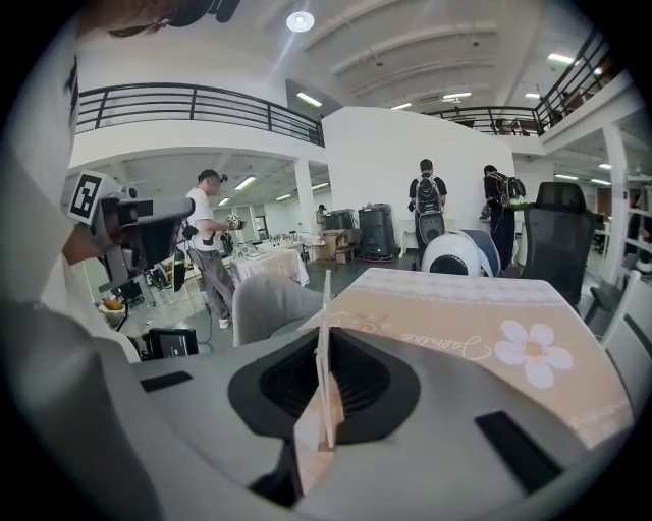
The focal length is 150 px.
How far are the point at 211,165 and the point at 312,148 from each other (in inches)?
94.70

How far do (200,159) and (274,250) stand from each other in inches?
108.72

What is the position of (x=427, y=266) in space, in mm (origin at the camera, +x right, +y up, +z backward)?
(491, -48, -692)

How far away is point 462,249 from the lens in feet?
1.834

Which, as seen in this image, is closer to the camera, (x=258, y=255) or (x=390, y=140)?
(x=258, y=255)

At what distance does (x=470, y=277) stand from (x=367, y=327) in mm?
418

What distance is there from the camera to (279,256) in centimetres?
164.7

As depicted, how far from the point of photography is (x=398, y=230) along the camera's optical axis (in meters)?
3.067

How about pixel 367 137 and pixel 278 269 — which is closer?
pixel 278 269

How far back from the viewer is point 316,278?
8.848ft

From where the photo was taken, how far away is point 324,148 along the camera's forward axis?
3.555m

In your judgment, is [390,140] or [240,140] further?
[390,140]

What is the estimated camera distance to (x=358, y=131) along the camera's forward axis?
114.86 inches

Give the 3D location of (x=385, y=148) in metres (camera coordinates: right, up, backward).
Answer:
(1.180, 2.248, -2.707)

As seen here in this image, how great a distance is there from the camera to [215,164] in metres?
2.723

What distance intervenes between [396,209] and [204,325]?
152.34 inches

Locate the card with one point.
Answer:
[324,356]

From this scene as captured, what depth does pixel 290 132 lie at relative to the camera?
3.191m
